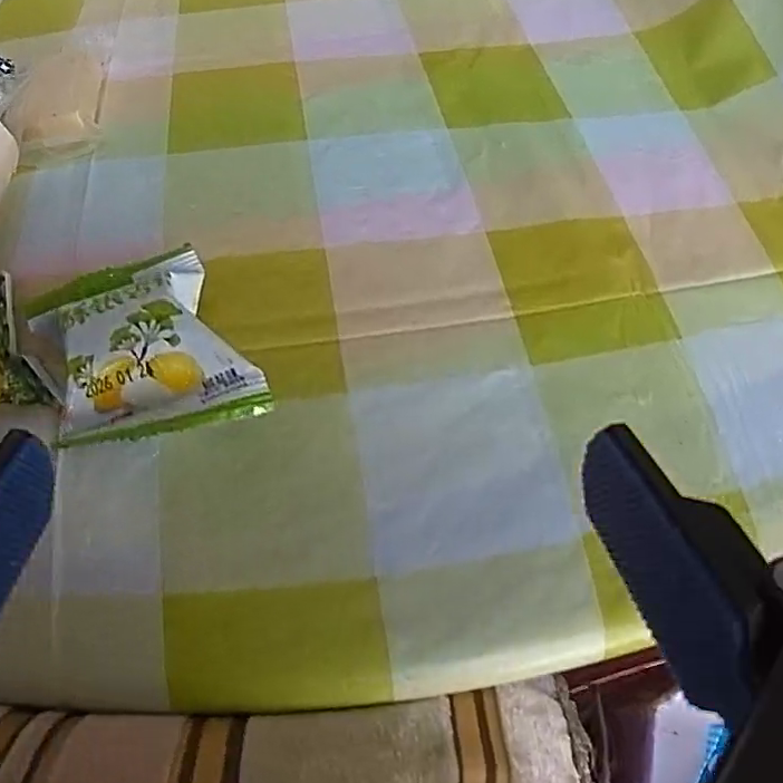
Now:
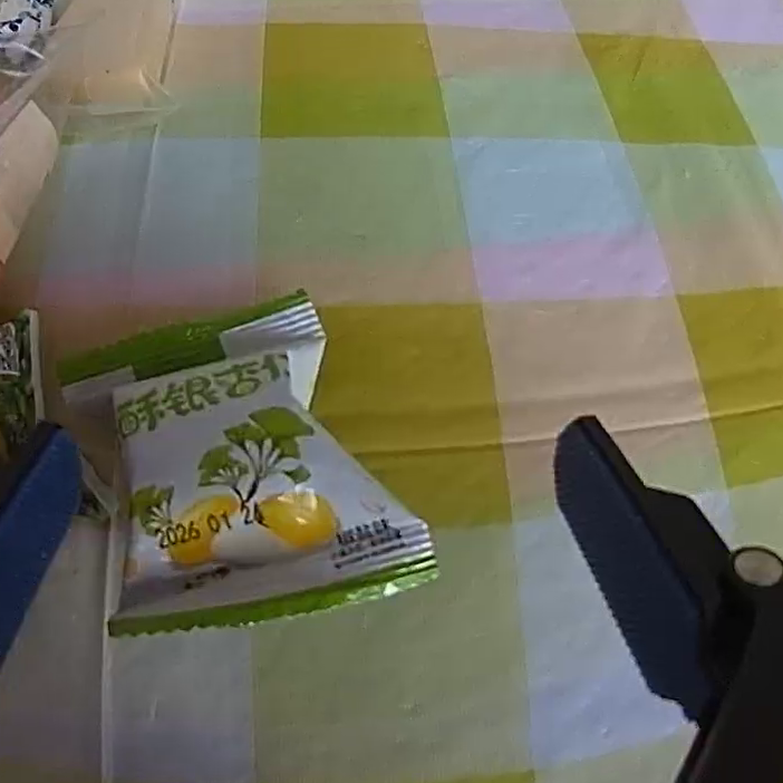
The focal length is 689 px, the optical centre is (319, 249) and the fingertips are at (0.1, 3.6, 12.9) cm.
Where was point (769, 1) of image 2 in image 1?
[596, 3]
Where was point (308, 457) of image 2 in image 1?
[179, 328]
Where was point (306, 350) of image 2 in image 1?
[188, 276]
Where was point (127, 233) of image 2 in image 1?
[73, 222]
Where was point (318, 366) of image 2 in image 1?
[199, 290]
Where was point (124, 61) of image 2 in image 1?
[66, 108]
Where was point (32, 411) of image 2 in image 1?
[7, 336]
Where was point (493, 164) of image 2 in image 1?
[339, 154]
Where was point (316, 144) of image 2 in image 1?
[207, 153]
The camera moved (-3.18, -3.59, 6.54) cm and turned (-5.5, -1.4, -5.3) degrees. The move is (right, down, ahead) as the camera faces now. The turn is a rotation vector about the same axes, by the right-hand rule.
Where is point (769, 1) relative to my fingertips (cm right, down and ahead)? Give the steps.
Match in image 1: (596, 3)
Lens distortion: too large to triangulate
Estimated depth ≈ 24.1 cm
Right of the camera ≈ 19.8 cm
Down from the camera ≈ -10.9 cm
Offset = (right, down, depth) − fingertips = (19.8, -10.9, 24.1) − (0.1, 3.6, 12.9) = (19.7, -14.5, 11.2) cm
If I closed now, would that point be between the fingertips? no
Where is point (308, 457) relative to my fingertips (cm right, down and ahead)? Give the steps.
Match in image 1: (179, 328)
Lens distortion: small
Without the rotation = (179, 328) rotated by (5.5, 1.4, 5.3) degrees = (194, 249)
Shift in y = 249 − 457 = -208 px
Pixels from centre = 249 − 249 = 0 px
Depth = (focal length × move down − pixels from centre × move ahead) ÷ shift = (689 × (-3.59) − 0 × 6.54) ÷ (-208) = (-2473.51 − 0) ÷ (-208) = -2473.51 ÷ (-208) = 11.9 cm
Right of the camera = (x − centre x) × depth ÷ focal length = (308 − 319) × 11.9 ÷ 689 = -0.2 cm
Down from the camera = (y − centre y) × depth ÷ focal length = (457 − 249) × 11.9 ÷ 689 = 3.6 cm
Offset = (right, down, depth) − fingertips = (-0.2, 3.6, 11.9) − (0.1, 3.6, 12.9) = (-0.3, 0.0, -1.0) cm
If I closed now, would that point be between the fingertips? yes
